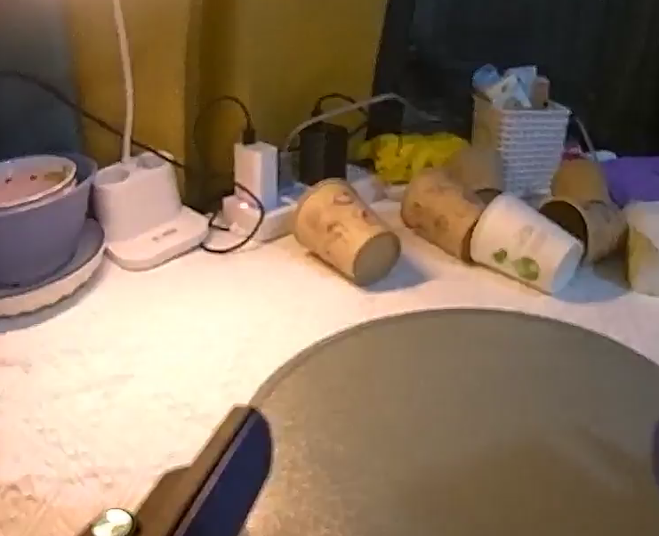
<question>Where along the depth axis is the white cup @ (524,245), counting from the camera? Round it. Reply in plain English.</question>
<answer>Estimated at 44 cm.</answer>
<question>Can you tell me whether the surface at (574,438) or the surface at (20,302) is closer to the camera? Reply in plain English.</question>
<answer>The surface at (574,438) is the nearer one.</answer>
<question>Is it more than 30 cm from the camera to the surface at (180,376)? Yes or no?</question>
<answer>yes</answer>
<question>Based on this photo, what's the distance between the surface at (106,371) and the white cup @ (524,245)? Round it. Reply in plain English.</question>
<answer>I get 35 cm.</answer>
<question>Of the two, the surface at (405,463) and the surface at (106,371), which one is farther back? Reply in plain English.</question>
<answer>The surface at (106,371), it's more distant.</answer>
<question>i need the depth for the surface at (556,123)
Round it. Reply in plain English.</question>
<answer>61 cm or so.</answer>
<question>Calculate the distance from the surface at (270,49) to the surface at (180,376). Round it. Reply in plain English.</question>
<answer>Close to 35 cm.</answer>
